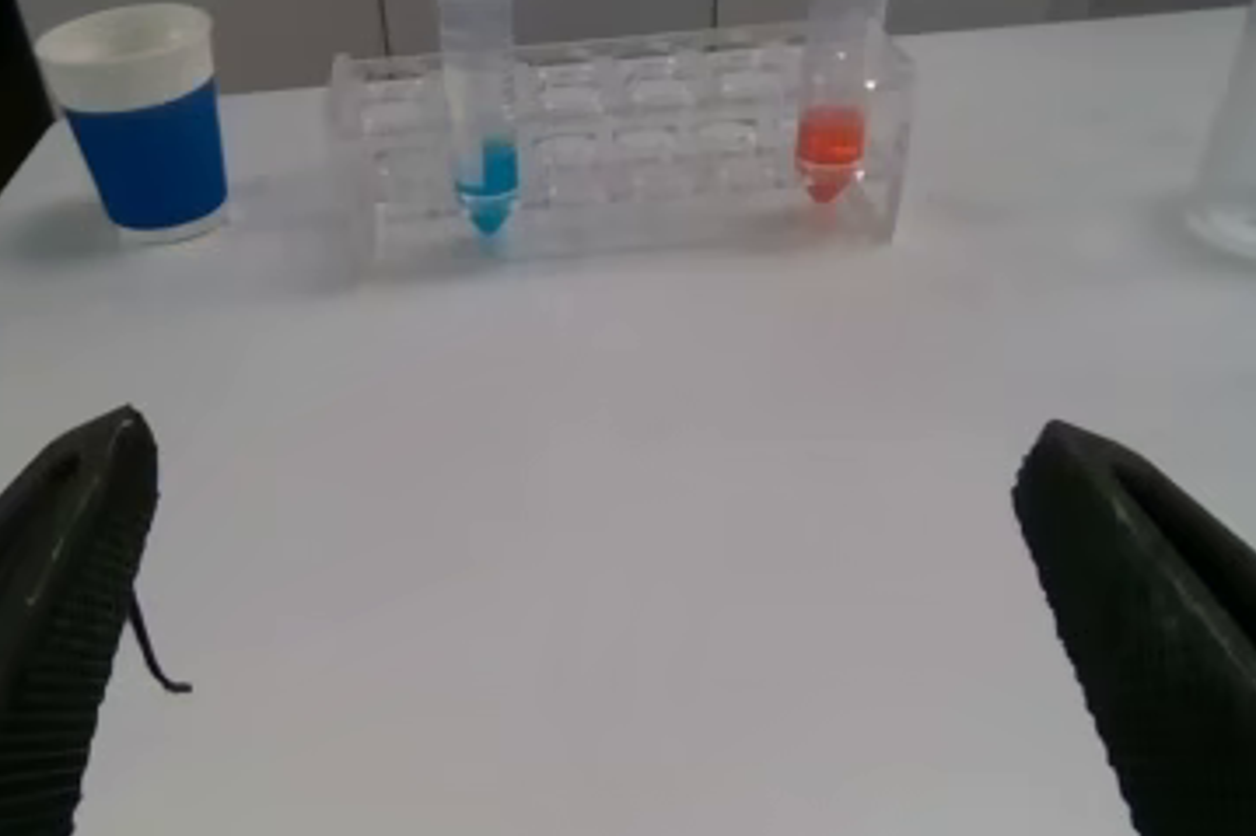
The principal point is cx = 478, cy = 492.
Prompt: Relative to the camera, where is the blue-banded paper cup? Axes are x right, y down, z forward; units are centimeters.
Response: (-14.9, -18.3, 47.3)

